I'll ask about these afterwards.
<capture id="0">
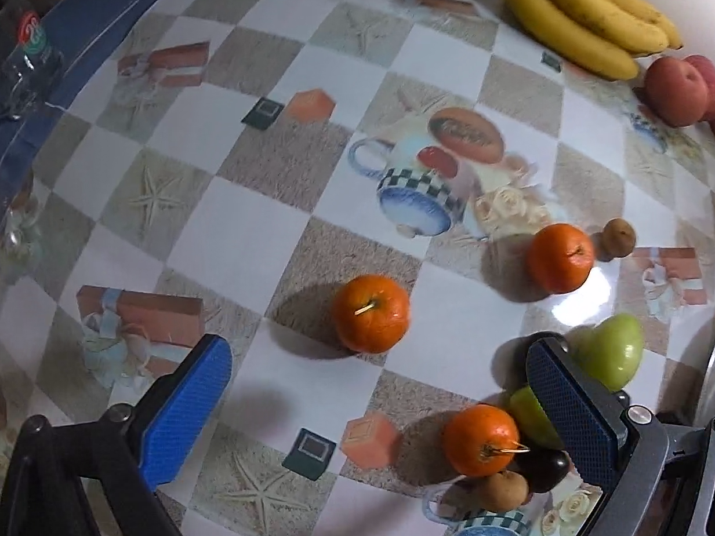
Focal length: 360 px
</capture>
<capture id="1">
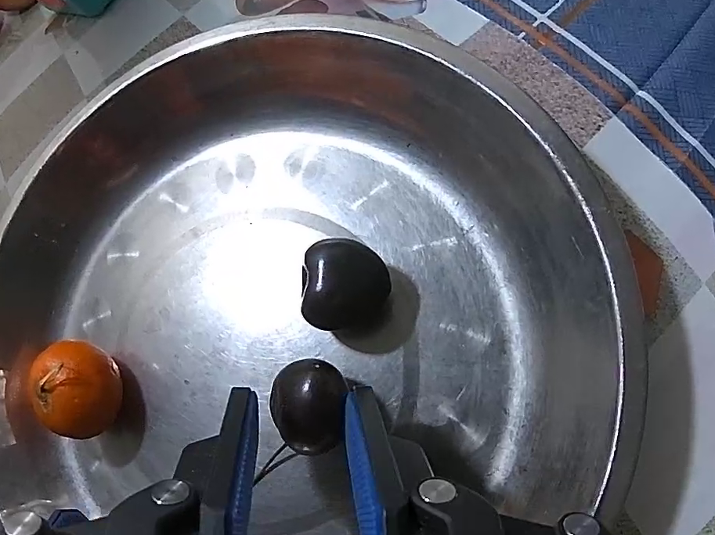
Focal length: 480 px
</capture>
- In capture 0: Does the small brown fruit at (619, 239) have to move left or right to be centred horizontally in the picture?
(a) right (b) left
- b
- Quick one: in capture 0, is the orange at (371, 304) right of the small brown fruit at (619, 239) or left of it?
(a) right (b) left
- b
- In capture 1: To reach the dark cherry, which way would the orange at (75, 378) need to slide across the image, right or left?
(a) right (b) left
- a
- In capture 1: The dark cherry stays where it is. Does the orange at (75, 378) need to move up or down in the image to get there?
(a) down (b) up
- b
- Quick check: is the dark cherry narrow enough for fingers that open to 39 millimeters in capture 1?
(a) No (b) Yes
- b
